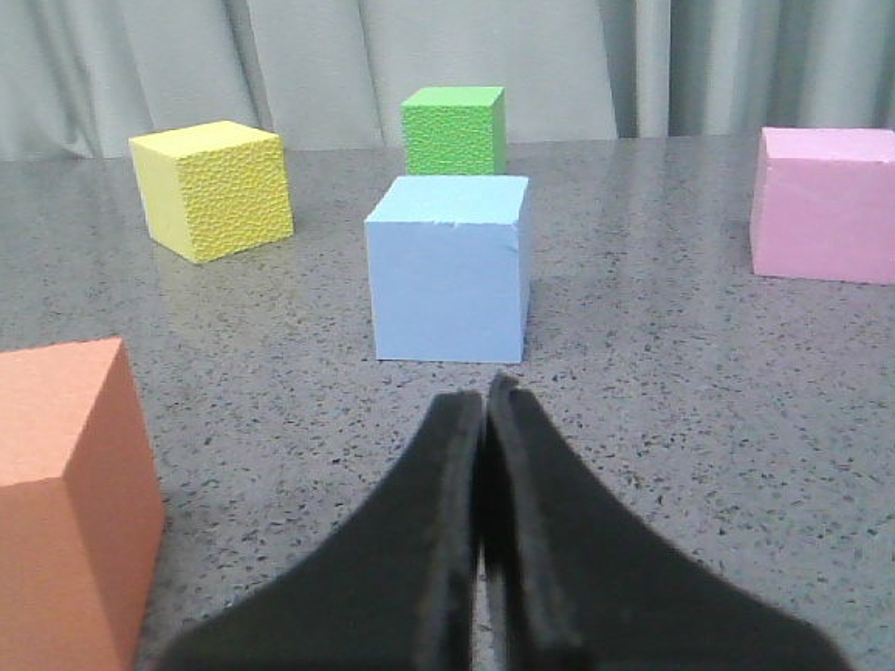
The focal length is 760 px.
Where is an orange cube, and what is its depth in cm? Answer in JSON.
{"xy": [73, 499], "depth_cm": 15.8}
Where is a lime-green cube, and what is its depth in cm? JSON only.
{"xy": [452, 124], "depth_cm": 49.0}
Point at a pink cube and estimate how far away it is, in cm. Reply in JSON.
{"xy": [833, 191], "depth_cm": 34.6}
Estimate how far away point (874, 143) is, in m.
0.36
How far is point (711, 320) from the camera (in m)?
0.33
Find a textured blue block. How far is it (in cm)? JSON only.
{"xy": [445, 236], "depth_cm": 28.6}
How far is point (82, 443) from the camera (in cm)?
16.7
